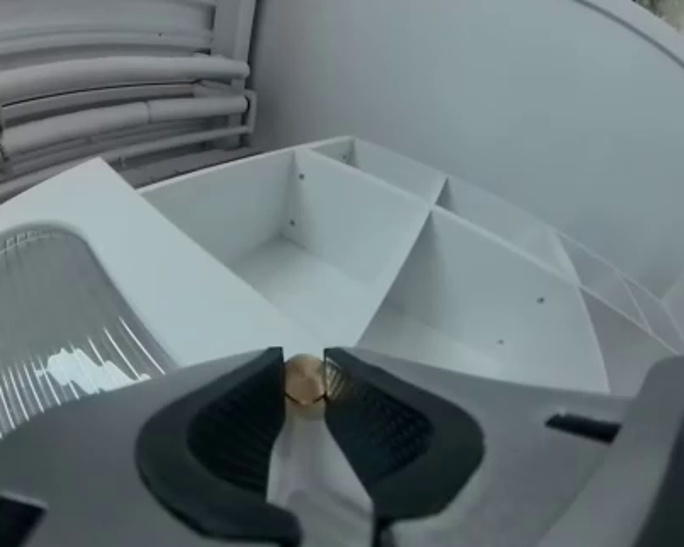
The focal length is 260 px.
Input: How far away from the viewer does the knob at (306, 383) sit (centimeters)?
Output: 11.5 cm.
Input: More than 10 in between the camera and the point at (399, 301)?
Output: Yep.
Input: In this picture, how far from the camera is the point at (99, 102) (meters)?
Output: 0.622 m.
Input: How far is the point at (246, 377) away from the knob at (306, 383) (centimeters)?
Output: 3.9 cm.
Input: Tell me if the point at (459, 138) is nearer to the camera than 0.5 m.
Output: Nope.
